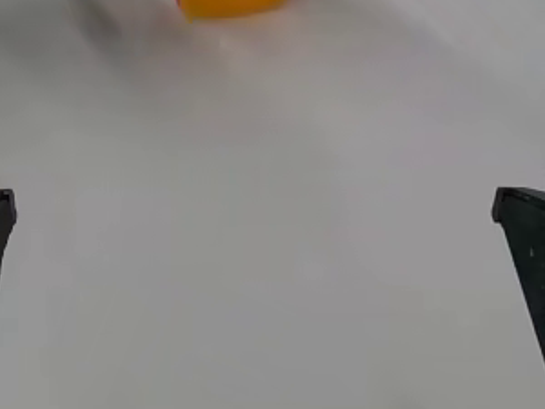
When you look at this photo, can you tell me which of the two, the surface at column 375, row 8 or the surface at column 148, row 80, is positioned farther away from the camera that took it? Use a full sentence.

Of the surface at column 375, row 8 and the surface at column 148, row 80, the camera is farther from the surface at column 375, row 8.

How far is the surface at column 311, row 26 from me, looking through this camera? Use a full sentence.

From the viewpoint of this photo, the surface at column 311, row 26 is 328 millimeters away.

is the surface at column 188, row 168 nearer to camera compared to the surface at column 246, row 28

yes

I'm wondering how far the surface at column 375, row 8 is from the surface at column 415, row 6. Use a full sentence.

The Euclidean distance from the surface at column 415, row 6 to the surface at column 375, row 8 measures 19 millimeters.

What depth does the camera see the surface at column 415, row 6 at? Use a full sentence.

By my estimate, the surface at column 415, row 6 is 343 millimeters from the camera.

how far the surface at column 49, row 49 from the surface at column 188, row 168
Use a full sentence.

The actual distance between the surface at column 49, row 49 and the surface at column 188, row 168 is close to 93 millimeters.

